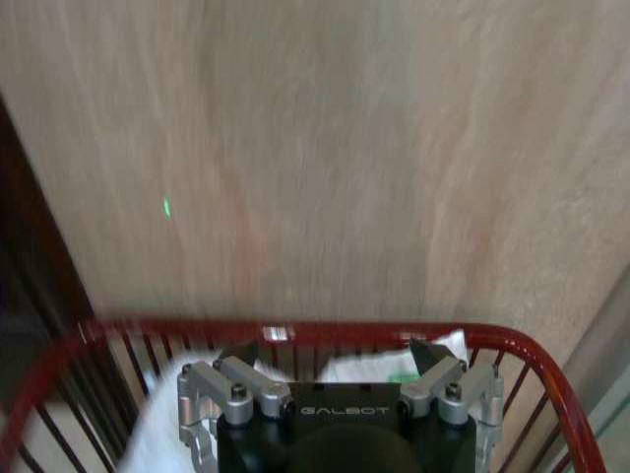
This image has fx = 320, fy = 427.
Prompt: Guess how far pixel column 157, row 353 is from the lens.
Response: 292mm

